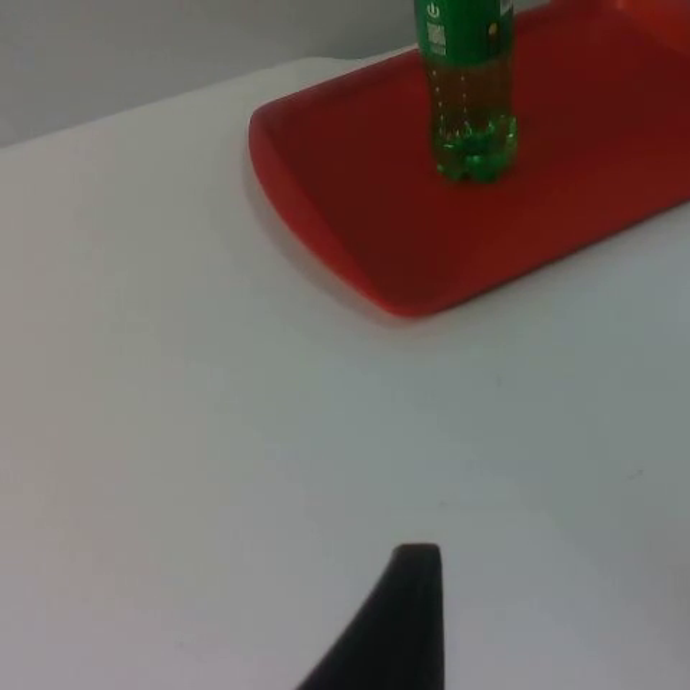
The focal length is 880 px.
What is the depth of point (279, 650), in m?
0.411
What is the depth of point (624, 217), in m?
0.584
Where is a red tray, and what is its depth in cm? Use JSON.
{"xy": [653, 101], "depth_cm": 66.7}
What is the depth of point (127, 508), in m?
0.465
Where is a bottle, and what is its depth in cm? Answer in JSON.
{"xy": [465, 35], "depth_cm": 52.3}
